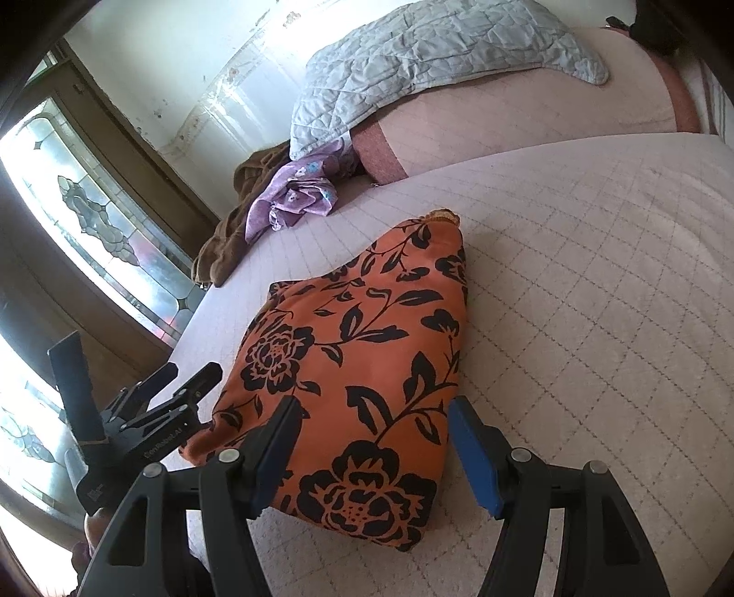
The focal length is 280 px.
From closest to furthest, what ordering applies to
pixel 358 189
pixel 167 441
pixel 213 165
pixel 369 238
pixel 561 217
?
pixel 167 441
pixel 561 217
pixel 369 238
pixel 358 189
pixel 213 165

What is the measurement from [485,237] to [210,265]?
2.383 ft

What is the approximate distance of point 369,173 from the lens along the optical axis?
1.828ft

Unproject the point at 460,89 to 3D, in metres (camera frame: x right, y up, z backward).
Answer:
(0.151, 0.392, -0.336)

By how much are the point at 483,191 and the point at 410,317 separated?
0.24 meters

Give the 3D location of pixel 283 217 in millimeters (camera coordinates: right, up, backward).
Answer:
(-193, 222, -558)

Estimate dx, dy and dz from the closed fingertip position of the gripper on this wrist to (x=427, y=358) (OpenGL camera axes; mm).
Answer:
(33, 13, -39)

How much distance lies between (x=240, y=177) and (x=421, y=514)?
107.4cm

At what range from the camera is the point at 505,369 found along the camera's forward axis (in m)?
0.17

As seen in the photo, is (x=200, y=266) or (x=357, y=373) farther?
(x=200, y=266)

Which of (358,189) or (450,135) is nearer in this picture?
(450,135)

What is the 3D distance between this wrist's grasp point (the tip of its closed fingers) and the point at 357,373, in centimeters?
5.3

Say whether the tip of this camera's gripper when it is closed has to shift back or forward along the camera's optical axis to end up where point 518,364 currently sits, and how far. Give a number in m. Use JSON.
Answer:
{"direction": "forward", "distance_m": 0.036}

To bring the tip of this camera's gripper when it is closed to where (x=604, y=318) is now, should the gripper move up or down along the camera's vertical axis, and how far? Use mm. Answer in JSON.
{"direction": "up", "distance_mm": 38}

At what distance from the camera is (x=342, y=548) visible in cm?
13.9

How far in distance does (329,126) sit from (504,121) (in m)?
0.32

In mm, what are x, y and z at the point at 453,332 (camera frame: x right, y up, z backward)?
(54, -8, -180)

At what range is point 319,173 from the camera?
0.51 metres

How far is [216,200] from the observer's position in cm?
101.6

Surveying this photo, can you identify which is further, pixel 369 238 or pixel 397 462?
pixel 369 238

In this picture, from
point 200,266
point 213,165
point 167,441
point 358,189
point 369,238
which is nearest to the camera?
point 167,441

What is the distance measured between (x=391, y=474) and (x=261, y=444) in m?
0.09

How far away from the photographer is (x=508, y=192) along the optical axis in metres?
0.29

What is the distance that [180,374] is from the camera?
1.525 feet

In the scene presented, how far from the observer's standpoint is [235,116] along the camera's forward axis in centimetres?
71.3

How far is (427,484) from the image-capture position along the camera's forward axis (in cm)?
13.2

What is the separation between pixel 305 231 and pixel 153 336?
0.78 m
